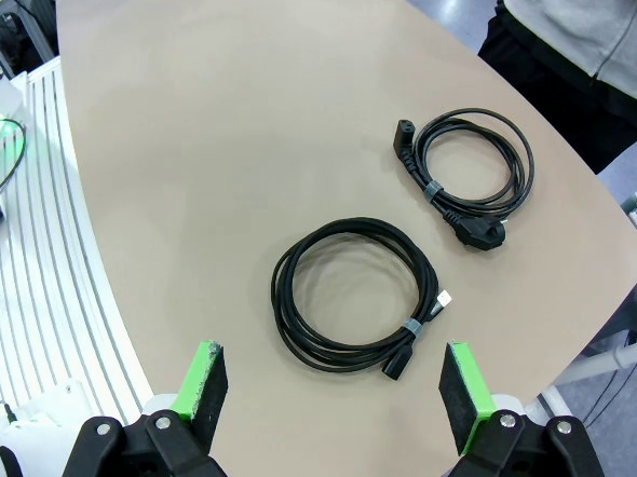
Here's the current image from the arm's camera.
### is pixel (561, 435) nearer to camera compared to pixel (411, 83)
Yes

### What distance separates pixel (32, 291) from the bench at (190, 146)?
14.7 inches

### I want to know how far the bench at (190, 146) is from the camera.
17.6 inches

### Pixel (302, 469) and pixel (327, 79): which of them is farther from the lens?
Pixel (327, 79)

